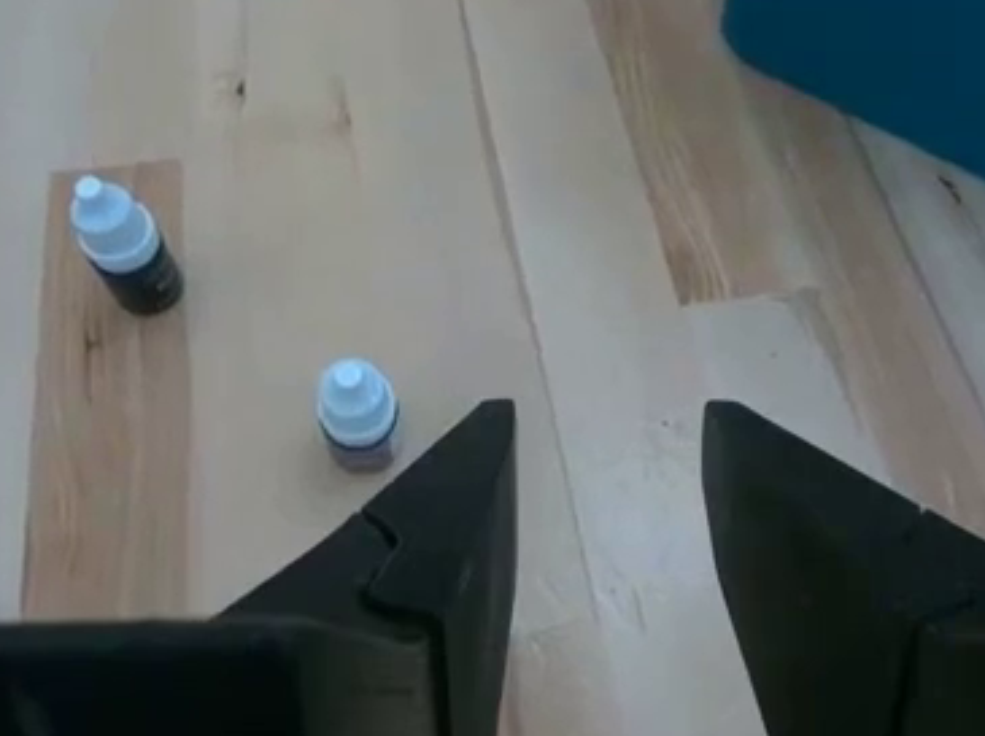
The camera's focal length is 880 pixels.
Left or right of the claw is the small bottle located at (125, 249)? Answer in JSON.
Answer: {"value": "left"}
Give me the range from the camera to the small bottle located at (125, 249). In centimeters, please. Answer in JSON.
Answer: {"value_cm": 21.2}
